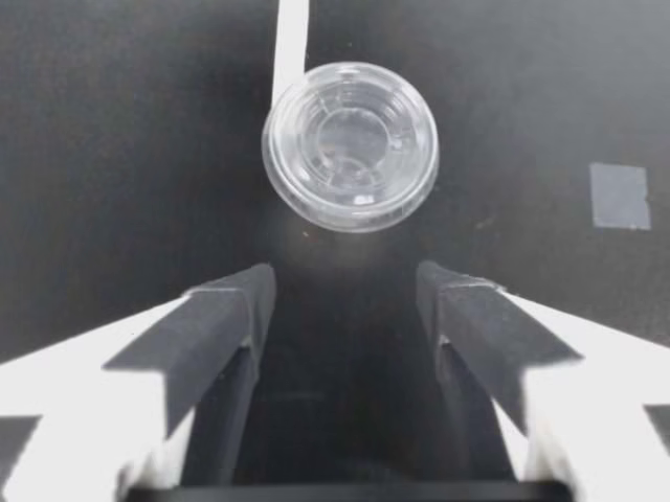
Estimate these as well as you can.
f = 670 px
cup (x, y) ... x=350, y=144
